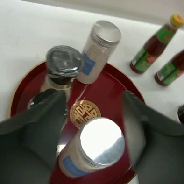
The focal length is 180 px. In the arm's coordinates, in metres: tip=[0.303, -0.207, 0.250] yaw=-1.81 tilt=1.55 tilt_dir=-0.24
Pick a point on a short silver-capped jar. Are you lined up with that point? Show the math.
Short silver-capped jar: pixel (94, 147)
Where the gripper would land, going straight down: (48, 160)
Offset right in the image ≈ 0.031 m
Offset up in the image ≈ -0.015 m (measured parallel to the ground, though from here the point appears above the landing spot)
Image right, in the arm's axes = (cos(yaw), sin(yaw)) = (cos(-1.81), sin(-1.81)) = (-0.237, -0.972)
Image up, in the arm's axes = (-sin(yaw), cos(yaw)) = (0.972, -0.237)
Move = offset right * image right + offset up * image up = 0.031 * (-0.237, -0.972) + (-0.015) * (0.972, -0.237) = (-0.022, -0.027) m
Goal = tip + move = (0.303, -0.207) + (-0.022, -0.027) = (0.281, -0.234) m
Length of the move = sqrt((-0.022)^2 + (-0.027)^2) = 0.035 m
Lined up (within 0.02 m)? 0.035 >= 0.02, so no
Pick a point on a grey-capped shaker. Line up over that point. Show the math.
Grey-capped shaker: pixel (63, 65)
Where the gripper would land, going straight down: (48, 160)
Offset right in the image ≈ -0.017 m (measured parallel to the ground, though from here the point appears right of the landing spot)
Offset up in the image ≈ 0.108 m
Image right, in the arm's axes = (cos(yaw), sin(yaw)) = (cos(-1.81), sin(-1.81)) = (-0.237, -0.972)
Image up, in the arm's axes = (-sin(yaw), cos(yaw)) = (0.972, -0.237)
Move = offset right * image right + offset up * image up = -0.017 * (-0.237, -0.972) + 0.108 * (0.972, -0.237) = (0.109, -0.009) m
Goal = tip + move = (0.303, -0.207) + (0.109, -0.009) = (0.412, -0.216) m
Length of the move = sqrt(0.109^2 + (-0.009)^2) = 0.109 m
Lined up before the move (within 0.02 m)? 0.109 >= 0.02, so no
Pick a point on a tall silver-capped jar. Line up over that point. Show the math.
Tall silver-capped jar: pixel (98, 49)
Where the gripper would land, going straight down: (48, 160)
Offset right in the image ≈ 0.044 m
Offset up in the image ≈ 0.173 m
Image right, in the arm's axes = (cos(yaw), sin(yaw)) = (cos(-1.81), sin(-1.81)) = (-0.237, -0.972)
Image up, in the arm's axes = (-sin(yaw), cos(yaw)) = (0.972, -0.237)
Move = offset right * image right + offset up * image up = 0.044 * (-0.237, -0.972) + 0.173 * (0.972, -0.237) = (0.158, -0.084) m
Goal = tip + move = (0.303, -0.207) + (0.158, -0.084) = (0.461, -0.291) m
Length of the move = sqrt(0.158^2 + (-0.084)^2) = 0.179 m
Lined up before the move (within 0.02 m)? 0.179 >= 0.02, so no
